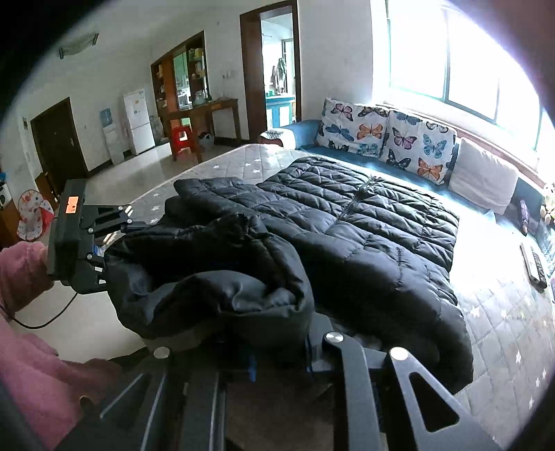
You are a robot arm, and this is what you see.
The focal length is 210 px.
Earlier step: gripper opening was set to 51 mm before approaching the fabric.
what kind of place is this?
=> It's a room in a home, with a bed, cushions and a big window.
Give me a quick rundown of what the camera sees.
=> A dark quilted jacket or similar padded garment is spread out in front of the gripper, with part of it bunched up close to the jaws. Behind it are patterned cushions by a bright window, and further back there's a doorway, a wooden shelf unit and a red stool. A pink sleeve and another black gripper device show at the left edge.
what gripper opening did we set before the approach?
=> 51 mm
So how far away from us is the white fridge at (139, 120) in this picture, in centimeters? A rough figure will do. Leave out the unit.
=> 243
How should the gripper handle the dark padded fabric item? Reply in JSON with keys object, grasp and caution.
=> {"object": "dark padded fabric item", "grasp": "pinch a single edge or fold", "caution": "move slowly so it doesn't bunch up or snag"}
